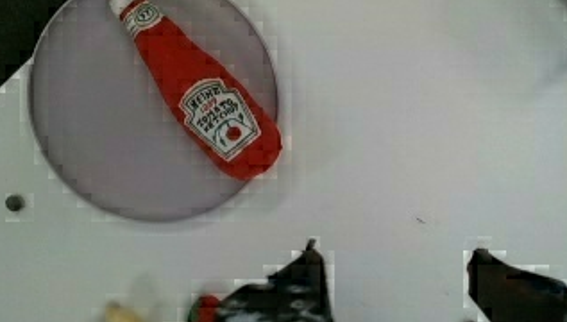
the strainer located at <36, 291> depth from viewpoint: Not found.
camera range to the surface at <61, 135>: 51.3 centimeters.
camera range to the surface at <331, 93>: 54.9 centimeters.
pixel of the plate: <83, 160>
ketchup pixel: <197, 97>
